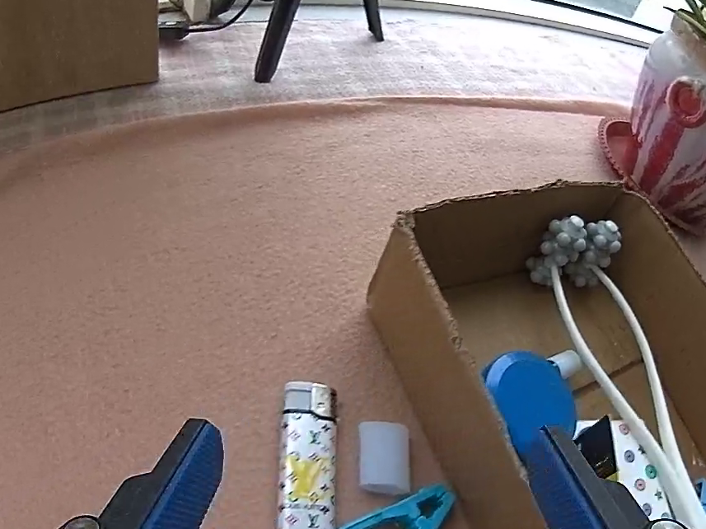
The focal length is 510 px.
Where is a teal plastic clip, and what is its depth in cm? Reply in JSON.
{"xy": [412, 526], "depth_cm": 19.0}
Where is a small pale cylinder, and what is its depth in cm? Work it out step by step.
Position in the image: (384, 456)
Edges: (358, 460), (410, 458)
Apparent size = √((410 - 358)² + (460 - 458)²) = 52 px
Real size ≈ 2.2 cm
Depth = focal length × real size / apparent size = 510 × 2.2 / 52 = 21.6 cm
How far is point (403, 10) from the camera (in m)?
0.499
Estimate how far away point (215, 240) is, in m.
0.258
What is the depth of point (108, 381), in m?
0.200
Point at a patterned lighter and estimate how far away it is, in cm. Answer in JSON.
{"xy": [306, 479], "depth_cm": 19.1}
